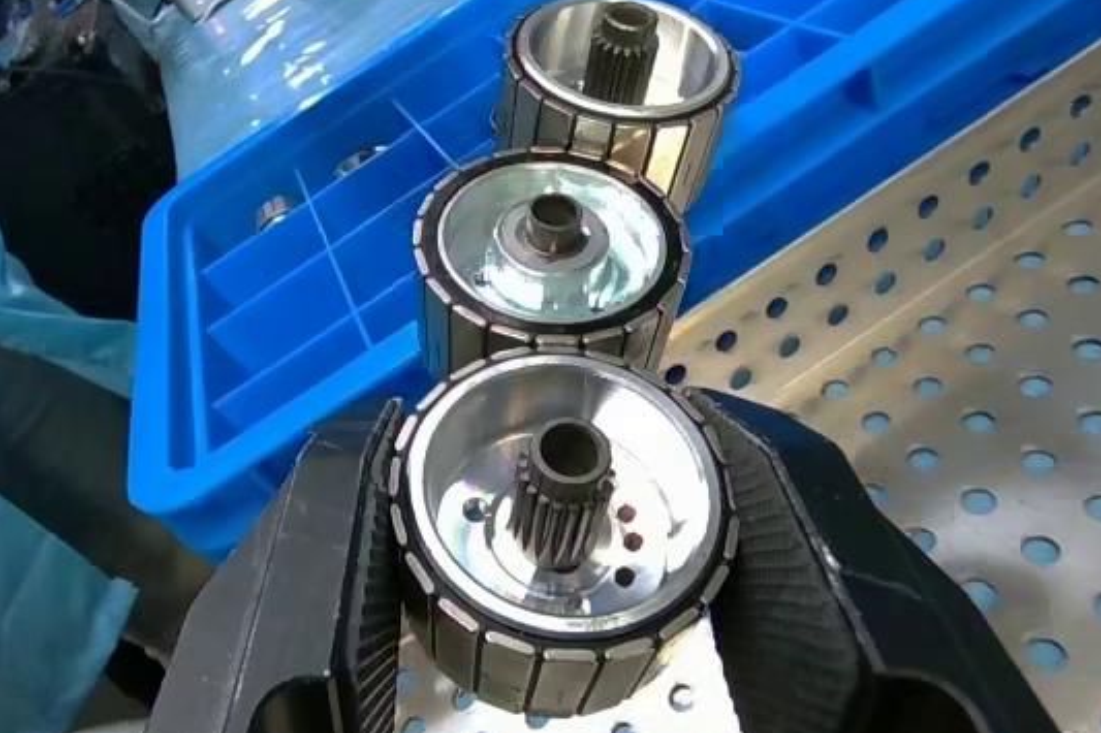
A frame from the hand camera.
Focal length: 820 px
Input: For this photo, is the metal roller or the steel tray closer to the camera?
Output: metal roller
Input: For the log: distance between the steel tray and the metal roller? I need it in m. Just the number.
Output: 0.144
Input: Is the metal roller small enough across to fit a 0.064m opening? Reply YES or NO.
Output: YES
